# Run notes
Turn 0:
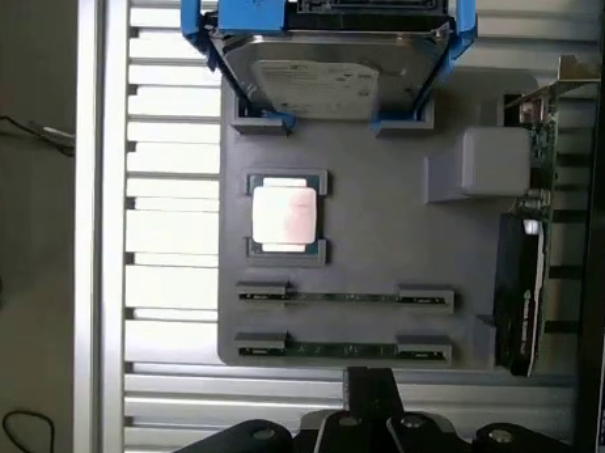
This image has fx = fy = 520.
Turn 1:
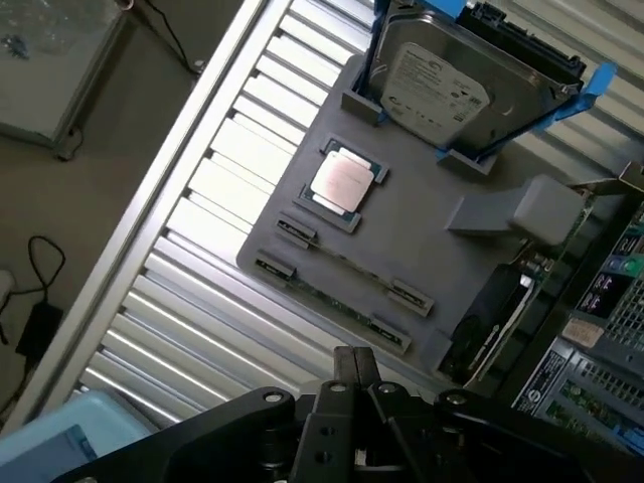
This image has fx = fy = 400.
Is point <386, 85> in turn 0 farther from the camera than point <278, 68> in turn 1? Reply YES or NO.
NO.
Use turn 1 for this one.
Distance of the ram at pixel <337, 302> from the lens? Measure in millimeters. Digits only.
338
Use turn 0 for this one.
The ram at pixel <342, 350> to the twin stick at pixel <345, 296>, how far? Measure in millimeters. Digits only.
38
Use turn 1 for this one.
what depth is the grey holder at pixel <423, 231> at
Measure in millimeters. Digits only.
334
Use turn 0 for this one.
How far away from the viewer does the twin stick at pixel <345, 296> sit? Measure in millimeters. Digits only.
353
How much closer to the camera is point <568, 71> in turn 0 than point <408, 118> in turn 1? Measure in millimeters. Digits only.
74
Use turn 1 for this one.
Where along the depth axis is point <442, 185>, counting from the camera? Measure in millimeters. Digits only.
333
